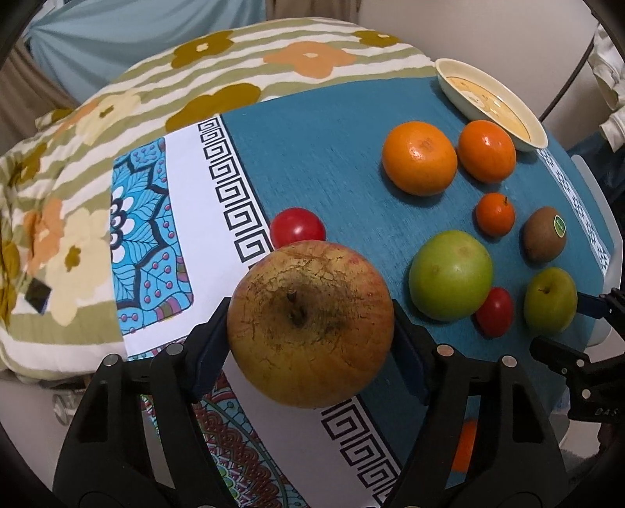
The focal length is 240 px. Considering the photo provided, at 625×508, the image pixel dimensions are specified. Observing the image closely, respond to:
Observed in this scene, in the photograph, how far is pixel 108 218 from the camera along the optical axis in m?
0.156

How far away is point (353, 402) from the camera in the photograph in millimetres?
115

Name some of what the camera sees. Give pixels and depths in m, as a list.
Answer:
- cherry tomato (298, 227): 0.132 m
- russet apple (311, 324): 0.080 m

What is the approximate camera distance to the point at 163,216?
0.159 m

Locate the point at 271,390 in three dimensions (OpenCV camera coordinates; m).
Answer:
(-0.015, 0.058, 0.079)

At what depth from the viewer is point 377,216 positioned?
166mm

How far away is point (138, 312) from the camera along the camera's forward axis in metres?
0.127

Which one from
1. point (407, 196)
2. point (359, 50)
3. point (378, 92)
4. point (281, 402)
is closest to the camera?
point (281, 402)

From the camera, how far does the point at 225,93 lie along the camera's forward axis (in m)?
0.509

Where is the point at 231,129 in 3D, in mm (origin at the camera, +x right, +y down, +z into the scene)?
(-75, -104, 202)

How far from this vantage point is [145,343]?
119 mm

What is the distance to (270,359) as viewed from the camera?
0.257ft

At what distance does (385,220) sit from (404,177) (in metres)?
0.034

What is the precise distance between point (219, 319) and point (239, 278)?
0.053 m

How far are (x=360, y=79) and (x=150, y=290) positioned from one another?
2.300ft

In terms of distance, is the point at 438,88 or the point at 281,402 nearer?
the point at 281,402

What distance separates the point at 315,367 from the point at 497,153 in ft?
0.685

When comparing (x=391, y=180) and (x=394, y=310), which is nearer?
(x=394, y=310)
